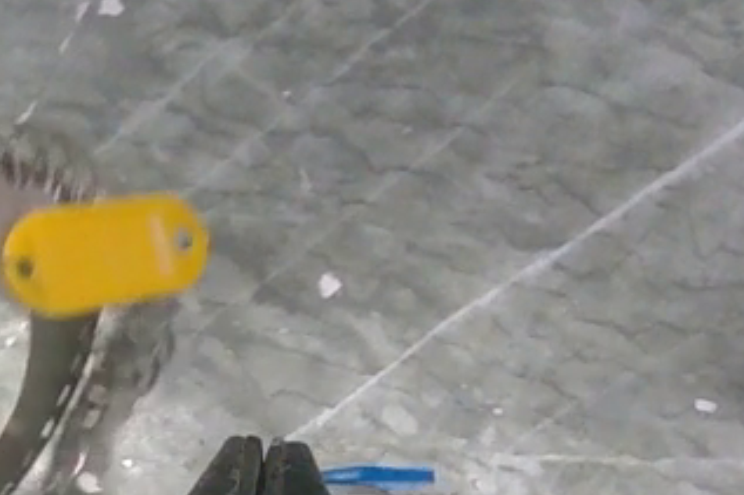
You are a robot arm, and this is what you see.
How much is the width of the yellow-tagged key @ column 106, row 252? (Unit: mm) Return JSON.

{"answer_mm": 22}

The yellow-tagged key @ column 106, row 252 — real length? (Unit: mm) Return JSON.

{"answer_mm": 46}

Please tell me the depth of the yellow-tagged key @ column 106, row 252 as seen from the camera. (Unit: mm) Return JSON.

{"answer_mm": 213}

